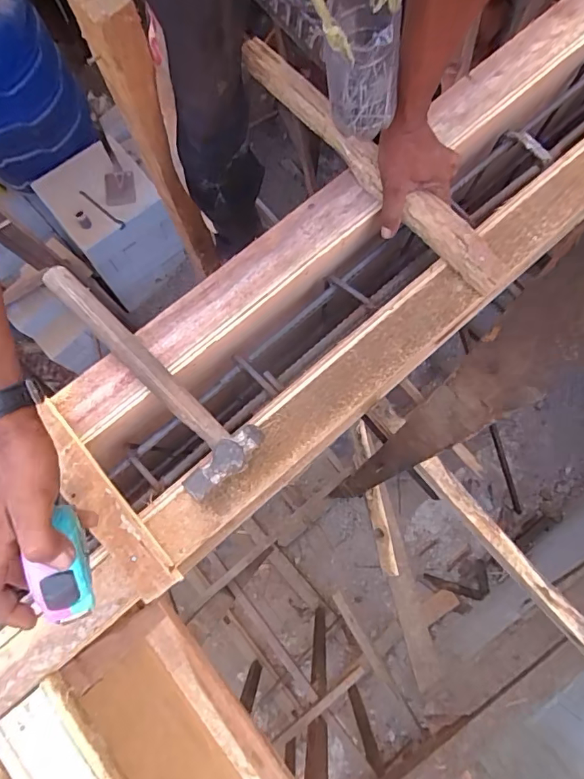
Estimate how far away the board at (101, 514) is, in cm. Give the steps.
Edge pixels: (37, 408), (172, 586)
True span ≈ 23.0 cm
Span in the image = √((172 - 37)² + (586 - 408)²) = 223 px
Focal length ≈ 470 px
Distance = focal length × true span / span in the image = 470 × 23.0 / 223 = 48.5 cm
